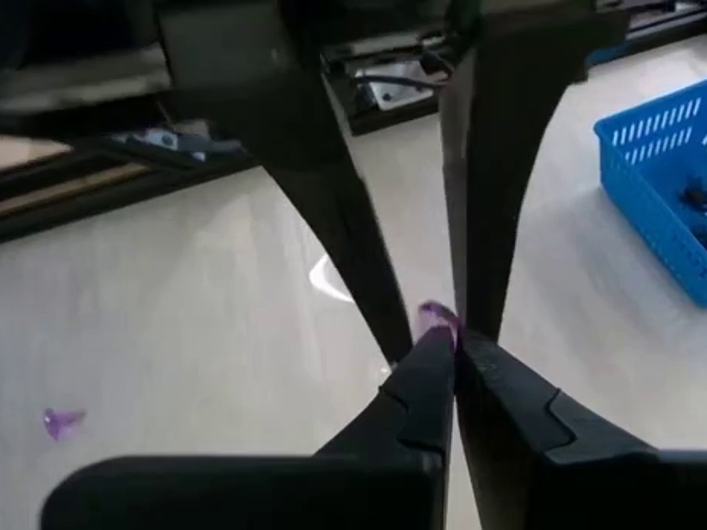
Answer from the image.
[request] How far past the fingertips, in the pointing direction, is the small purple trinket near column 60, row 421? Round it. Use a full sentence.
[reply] In the pointing direction, the distance still to close between the jaws and the small purple trinket near column 60, row 421 is 19 cm.
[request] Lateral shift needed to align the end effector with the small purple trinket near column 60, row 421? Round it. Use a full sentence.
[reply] The side offset from the fingertips to the small purple trinket near column 60, row 421 works out to 26 cm left.
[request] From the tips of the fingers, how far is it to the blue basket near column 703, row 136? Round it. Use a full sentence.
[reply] From the end effector fingertips to the blue basket it is 37 cm.
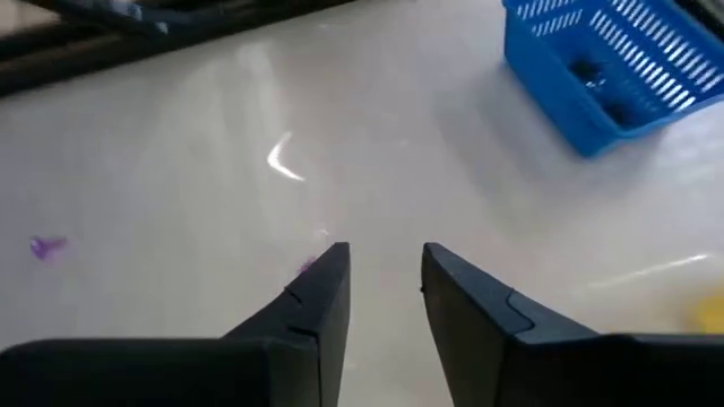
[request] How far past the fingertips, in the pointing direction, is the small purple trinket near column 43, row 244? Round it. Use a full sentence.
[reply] In the pointing direction, the distance still to close between the jaws and the small purple trinket near column 43, row 244 is 17 cm.
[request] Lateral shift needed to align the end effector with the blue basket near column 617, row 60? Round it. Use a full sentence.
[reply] The side offset from the fingertips to the blue basket works out to 22 cm right.
